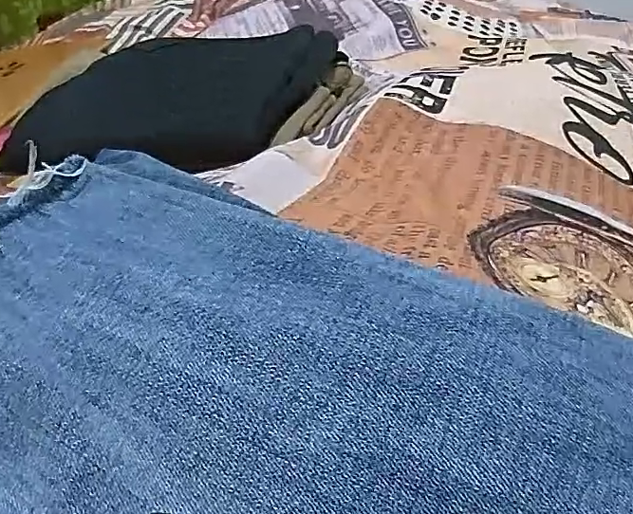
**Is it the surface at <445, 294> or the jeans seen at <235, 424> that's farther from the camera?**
the surface at <445, 294>

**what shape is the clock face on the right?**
round

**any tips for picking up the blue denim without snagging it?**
Grip a thick fold of the denim and keep clear of the loose white threads at the frayed edge.

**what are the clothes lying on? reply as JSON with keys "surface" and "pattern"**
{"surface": "cloth", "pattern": "newspaper-style print with text and pictures"}

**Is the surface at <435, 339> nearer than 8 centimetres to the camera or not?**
no

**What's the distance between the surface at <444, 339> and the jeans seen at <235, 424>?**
about 5.6 centimetres

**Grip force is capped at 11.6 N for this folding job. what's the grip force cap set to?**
11.6 N

